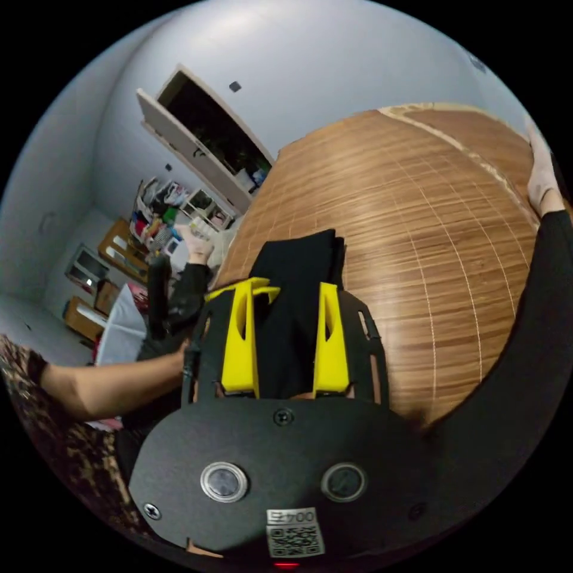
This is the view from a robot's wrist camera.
How far is the point at column 159, row 247 from me, looking through this camera, in mm? Answer: roughly 1807 mm
How far away does the point at column 343, row 264 sit from the point where this was shot, in mm? Answer: roughly 254 mm
distance camera the point at column 379, row 181
Answer in mm. Answer: roughly 292 mm
Find out if the point at column 154, row 215 is farther than 790 mm from the camera
Yes or no? Answer: yes
the point at column 332, row 216 vs the point at column 410, row 349, which is further away Answer: the point at column 332, row 216
